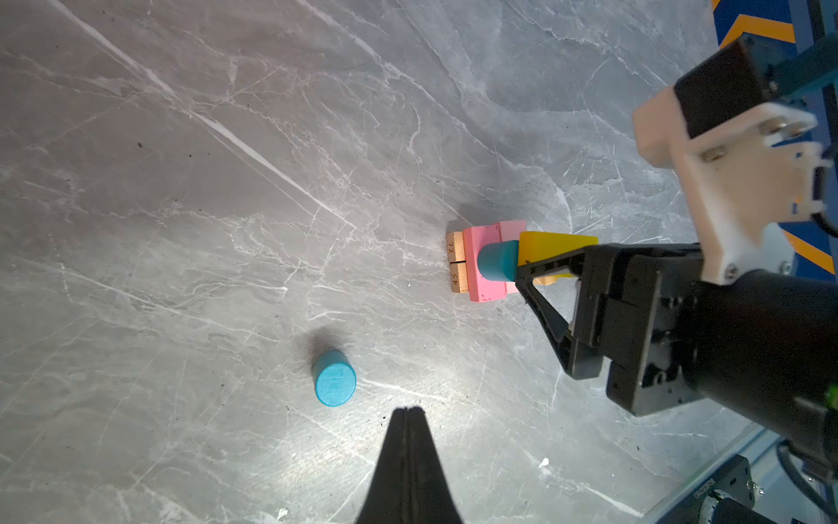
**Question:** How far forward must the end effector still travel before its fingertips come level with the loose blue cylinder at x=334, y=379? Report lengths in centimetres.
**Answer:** 8.6 centimetres

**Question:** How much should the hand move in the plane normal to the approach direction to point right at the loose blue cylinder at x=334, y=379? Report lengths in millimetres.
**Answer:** left: 49 millimetres / down: 74 millimetres

